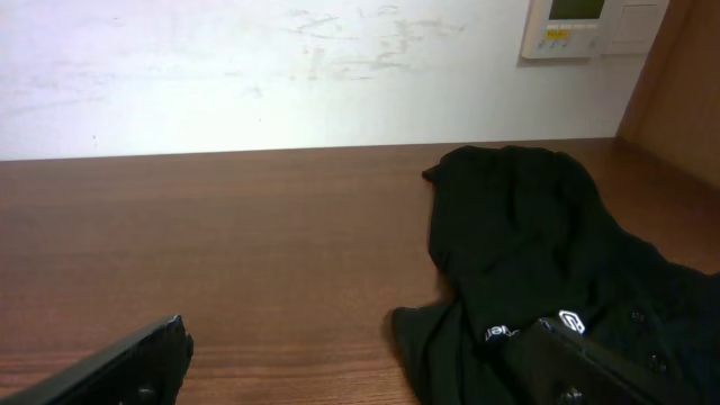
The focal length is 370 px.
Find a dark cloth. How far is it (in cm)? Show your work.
Position in the image: (536, 257)
Endpoints: (442, 275), (703, 275)
Size in the image = 703 − 442 = 261 px
Real size ≈ 23.0 cm
Distance = focal length × real size / size in the image = 370 × 23.0 / 261 = 32.6 cm
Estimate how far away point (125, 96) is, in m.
0.547
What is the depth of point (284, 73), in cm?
55.5
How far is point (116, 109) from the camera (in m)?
0.556
